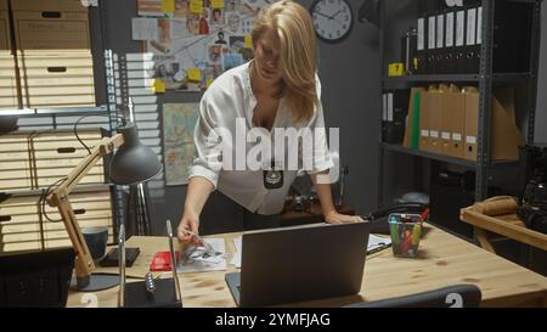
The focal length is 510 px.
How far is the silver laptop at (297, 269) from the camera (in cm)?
106.5
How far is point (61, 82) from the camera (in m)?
2.52
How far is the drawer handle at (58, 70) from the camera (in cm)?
250.4
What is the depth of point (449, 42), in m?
2.72
